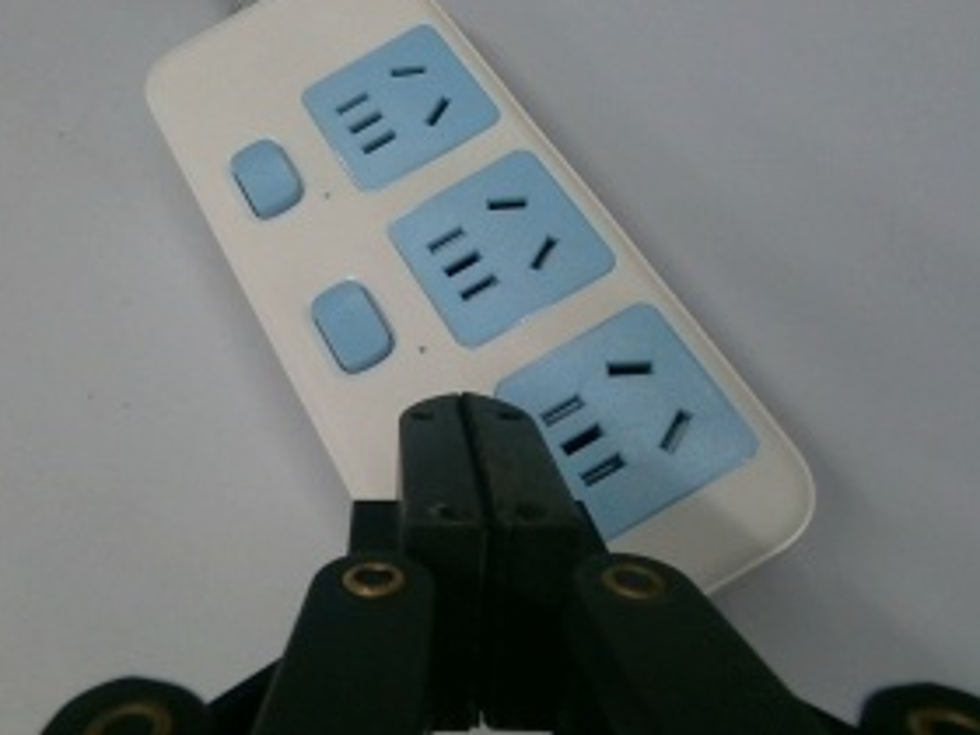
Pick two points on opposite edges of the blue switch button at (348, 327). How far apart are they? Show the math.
Real span ≈ 1.1 cm
Endpoints: (328, 338), (381, 312)
Span in the image = √((381 - 328)² + (338 - 312)²) = 59 px
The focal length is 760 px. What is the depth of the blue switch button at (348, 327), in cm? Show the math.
Distance = focal length × real span / span in the image = 760 × 1.1 / 59 = 14.2 cm
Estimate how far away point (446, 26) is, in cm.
17.0
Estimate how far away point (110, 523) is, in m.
0.175
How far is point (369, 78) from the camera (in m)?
0.169
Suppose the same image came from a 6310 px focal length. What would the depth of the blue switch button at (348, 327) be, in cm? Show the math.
Distance = focal length × real span / span in the image = 6310 × 1.1 / 59 = 117.6 cm
